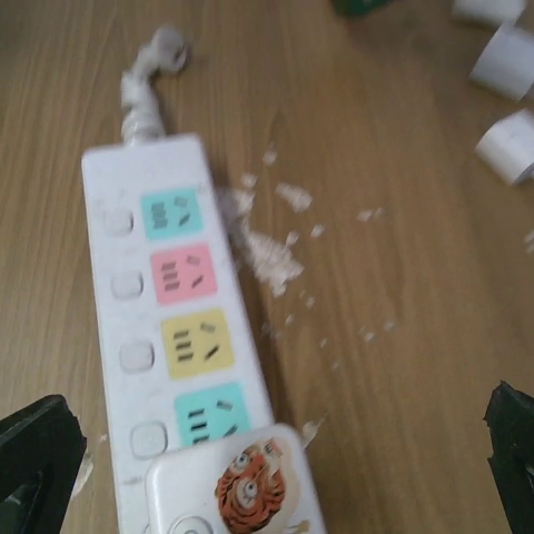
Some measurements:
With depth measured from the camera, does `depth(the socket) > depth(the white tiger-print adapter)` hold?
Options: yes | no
yes
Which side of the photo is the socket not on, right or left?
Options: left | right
right
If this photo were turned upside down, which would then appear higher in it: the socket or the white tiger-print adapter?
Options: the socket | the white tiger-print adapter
the white tiger-print adapter
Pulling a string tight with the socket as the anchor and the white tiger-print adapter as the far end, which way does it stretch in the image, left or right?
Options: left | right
right
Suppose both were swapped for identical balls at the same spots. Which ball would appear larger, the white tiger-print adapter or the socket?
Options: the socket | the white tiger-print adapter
the white tiger-print adapter
